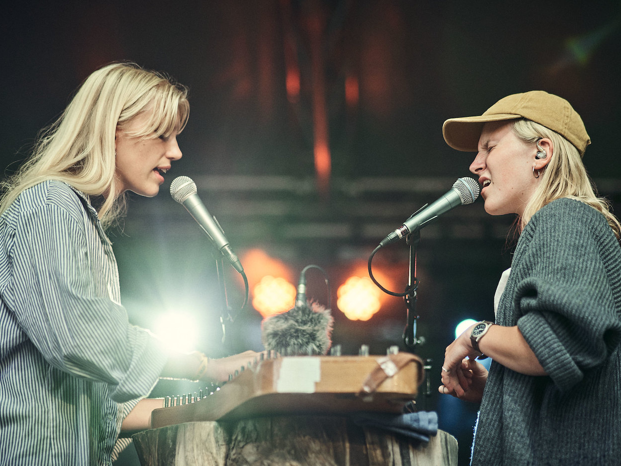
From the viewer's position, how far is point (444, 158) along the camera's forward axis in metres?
5.63

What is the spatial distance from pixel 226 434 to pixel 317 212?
194 inches

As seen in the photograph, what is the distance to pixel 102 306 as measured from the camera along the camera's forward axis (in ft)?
4.76

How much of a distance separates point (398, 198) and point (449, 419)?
9.07ft

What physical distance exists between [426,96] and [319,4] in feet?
5.03

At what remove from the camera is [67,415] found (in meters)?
1.53

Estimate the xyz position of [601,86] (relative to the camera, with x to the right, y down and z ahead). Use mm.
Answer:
(2552, -1283, 4425)

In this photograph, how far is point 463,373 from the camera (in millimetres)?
1896

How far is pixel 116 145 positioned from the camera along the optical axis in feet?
6.44

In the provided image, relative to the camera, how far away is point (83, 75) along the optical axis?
4.18m

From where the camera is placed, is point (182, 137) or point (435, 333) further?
point (435, 333)

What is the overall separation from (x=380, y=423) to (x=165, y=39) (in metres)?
3.57

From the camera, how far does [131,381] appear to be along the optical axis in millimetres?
1470

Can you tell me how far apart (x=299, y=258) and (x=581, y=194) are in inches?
197

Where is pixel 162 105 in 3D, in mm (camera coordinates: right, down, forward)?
(-597, -516, 2041)

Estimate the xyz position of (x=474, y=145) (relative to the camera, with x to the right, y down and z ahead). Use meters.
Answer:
(0.76, -0.40, 2.34)

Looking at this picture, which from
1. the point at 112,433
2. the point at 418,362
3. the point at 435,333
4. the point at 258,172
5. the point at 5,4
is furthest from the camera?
the point at 435,333

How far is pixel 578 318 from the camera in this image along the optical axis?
131 cm

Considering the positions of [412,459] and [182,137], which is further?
[182,137]

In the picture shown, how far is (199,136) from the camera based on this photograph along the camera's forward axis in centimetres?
508

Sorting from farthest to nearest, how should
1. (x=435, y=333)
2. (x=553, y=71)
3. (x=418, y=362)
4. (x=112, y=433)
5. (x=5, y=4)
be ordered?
(x=435, y=333), (x=553, y=71), (x=5, y=4), (x=112, y=433), (x=418, y=362)

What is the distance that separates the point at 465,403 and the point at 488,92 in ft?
11.9

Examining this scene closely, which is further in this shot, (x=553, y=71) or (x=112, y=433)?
(x=553, y=71)
